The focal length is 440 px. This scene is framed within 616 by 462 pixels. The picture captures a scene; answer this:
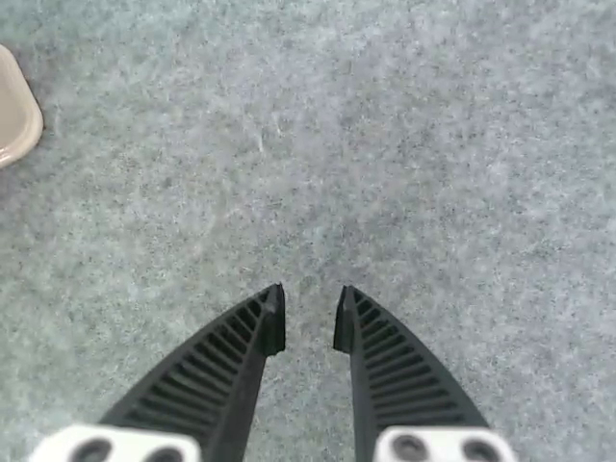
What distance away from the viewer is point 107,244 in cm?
18.7

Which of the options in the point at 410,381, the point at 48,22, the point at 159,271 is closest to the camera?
the point at 410,381

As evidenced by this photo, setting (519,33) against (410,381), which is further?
(519,33)

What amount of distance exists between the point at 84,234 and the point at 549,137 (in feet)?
0.689

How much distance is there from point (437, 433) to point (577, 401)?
124 millimetres

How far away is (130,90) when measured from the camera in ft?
0.686

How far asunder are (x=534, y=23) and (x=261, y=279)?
18.1 cm

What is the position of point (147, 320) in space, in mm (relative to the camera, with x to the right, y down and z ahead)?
(-63, 38, 178)

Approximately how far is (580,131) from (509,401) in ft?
0.405

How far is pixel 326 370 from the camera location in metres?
0.171

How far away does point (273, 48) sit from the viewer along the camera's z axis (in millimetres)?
213

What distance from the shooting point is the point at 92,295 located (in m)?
0.181

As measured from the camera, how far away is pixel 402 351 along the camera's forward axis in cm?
10.4

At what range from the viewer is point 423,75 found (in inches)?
8.15

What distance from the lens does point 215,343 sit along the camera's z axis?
0.345ft

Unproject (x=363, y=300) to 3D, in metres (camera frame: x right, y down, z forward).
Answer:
(0.017, 0.021, 0.126)

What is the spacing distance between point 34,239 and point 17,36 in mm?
113

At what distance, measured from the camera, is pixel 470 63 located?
208 millimetres

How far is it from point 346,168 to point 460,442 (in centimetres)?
13.5

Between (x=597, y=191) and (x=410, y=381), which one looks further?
(x=597, y=191)

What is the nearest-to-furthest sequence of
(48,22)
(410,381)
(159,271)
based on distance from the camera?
(410,381), (159,271), (48,22)

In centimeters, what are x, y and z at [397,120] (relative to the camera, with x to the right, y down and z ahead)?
(4.3, -4.9, 20.1)
